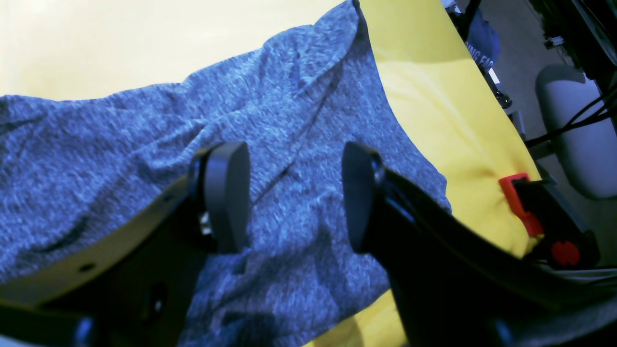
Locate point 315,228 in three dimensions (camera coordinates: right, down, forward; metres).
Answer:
(0.005, 0.034, 0.162)

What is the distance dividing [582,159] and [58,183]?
1158mm

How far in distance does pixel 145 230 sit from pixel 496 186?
26.3 cm

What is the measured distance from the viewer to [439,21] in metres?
0.268

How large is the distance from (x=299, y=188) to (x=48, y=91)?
156mm

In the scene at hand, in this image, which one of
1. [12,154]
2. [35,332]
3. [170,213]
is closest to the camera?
[35,332]

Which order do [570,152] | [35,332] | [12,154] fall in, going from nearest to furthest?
[35,332]
[12,154]
[570,152]

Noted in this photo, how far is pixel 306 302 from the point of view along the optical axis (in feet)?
0.499

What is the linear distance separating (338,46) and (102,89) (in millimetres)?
151

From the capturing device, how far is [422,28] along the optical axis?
25.8 cm

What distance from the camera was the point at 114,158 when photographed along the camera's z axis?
137 mm

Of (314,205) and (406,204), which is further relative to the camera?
(314,205)

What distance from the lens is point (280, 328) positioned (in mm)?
144

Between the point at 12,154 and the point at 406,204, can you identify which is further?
the point at 12,154

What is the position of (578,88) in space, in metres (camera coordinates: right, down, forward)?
(0.763, -0.239, 0.730)

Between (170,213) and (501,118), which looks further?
(501,118)

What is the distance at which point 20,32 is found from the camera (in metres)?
0.153

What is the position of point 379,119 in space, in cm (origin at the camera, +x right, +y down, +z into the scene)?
(5.6, -4.2, 20.7)

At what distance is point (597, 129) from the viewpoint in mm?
772

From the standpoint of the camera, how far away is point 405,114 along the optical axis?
0.223 m

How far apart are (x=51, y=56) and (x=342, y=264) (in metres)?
0.217

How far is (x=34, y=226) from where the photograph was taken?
0.400 feet

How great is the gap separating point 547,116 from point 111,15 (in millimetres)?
1044
